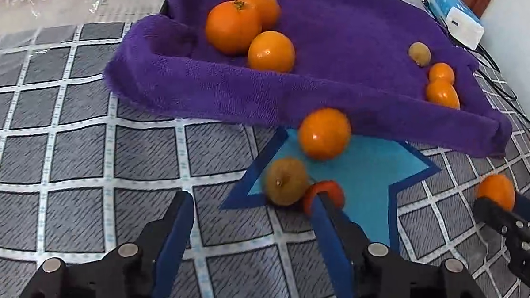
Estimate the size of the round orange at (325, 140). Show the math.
Physical size ≈ 2.9 cm
Opposite edges: (318, 110), (330, 158)
Apparent size = √((330 - 318)² + (158 - 110)²) = 49 px
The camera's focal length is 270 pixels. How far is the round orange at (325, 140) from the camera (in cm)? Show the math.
Depth = focal length × physical size / apparent size = 270 × 2.9 / 49 = 16.0 cm
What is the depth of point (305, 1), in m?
0.286
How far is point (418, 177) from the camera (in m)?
0.176
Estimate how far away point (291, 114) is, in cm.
16.4
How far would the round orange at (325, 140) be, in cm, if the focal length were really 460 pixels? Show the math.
Depth = focal length × physical size / apparent size = 460 × 2.9 / 49 = 27.2 cm
